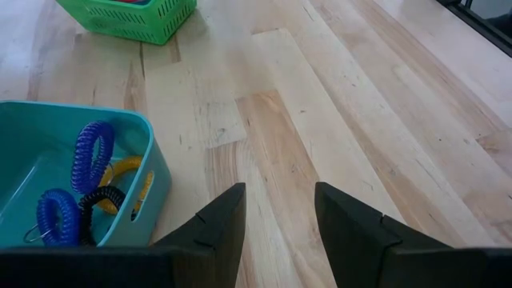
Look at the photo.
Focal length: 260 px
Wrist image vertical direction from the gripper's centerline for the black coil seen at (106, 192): down
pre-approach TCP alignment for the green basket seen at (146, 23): left by 132 mm, up by 86 mm
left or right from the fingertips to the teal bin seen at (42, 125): left
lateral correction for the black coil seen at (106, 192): left
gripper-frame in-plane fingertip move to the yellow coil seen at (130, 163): left by 116 mm, down by 31 mm
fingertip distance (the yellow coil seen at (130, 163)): 156 mm
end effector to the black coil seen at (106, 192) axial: 65 mm
